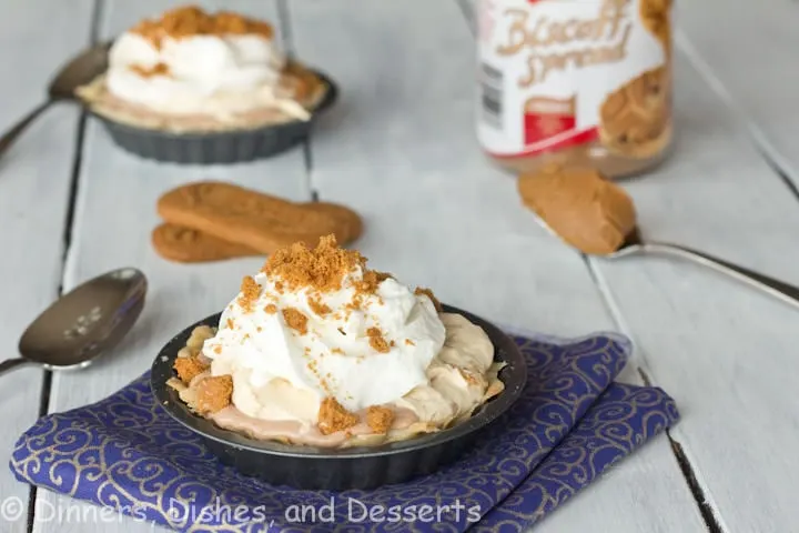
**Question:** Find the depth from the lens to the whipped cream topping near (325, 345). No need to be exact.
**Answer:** 59 centimetres

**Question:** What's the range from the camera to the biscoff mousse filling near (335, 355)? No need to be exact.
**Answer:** 59 centimetres

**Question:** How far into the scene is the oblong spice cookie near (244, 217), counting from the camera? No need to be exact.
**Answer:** 77 centimetres

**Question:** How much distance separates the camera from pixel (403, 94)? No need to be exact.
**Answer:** 96 centimetres

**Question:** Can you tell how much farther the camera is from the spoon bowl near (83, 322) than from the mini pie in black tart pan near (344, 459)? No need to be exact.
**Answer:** 12 centimetres

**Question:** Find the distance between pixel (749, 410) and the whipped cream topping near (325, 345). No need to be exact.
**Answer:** 15 centimetres

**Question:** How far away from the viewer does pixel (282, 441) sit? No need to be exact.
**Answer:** 58 centimetres

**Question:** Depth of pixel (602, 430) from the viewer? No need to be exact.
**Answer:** 63 centimetres

